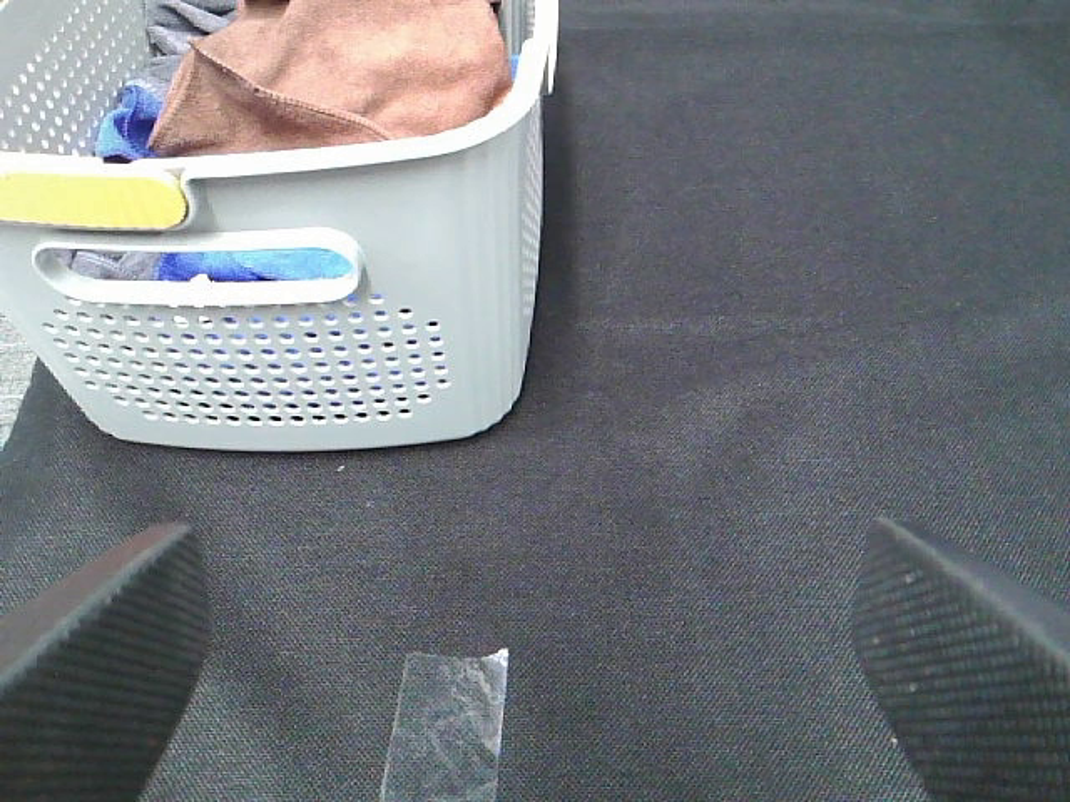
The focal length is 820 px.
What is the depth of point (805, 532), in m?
0.39
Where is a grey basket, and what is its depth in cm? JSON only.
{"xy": [336, 351], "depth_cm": 35.6}
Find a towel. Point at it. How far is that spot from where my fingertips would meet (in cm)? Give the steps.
Where the fingertips would meet: pixel (531, 581), depth ≈ 12.1 cm
Towel: pixel (336, 76), depth ≈ 49.3 cm
Ahead = object depth - fingertip depth = 49.3 - 12.1 = 37.2 cm
Right of the fingertips ≈ -11.6 cm
Down from the fingertips ≈ -20.3 cm
Distance = sqrt(ahead^2 + right^2 + down^2) = sqrt(37.2^2 + (-11.6)^2 + (-20.3)^2) = 43.9 cm
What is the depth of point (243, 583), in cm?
38.3
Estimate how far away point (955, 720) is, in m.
0.10
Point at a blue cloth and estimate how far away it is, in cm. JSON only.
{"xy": [253, 266], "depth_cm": 41.5}
